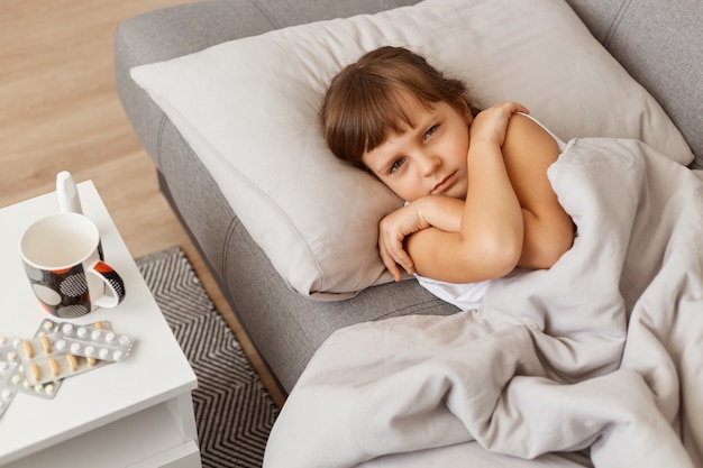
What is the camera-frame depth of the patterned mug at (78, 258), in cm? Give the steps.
Opposite edges: (44, 217), (91, 312)
Actual size across the line of sight ≈ 15.0 cm
Apparent size = √((91 - 44)² + (312 - 217)²) = 106 px
Focal length ≈ 810 px
Depth = focal length · actual size / apparent size = 810 · 15.0 / 106 = 114.6 cm
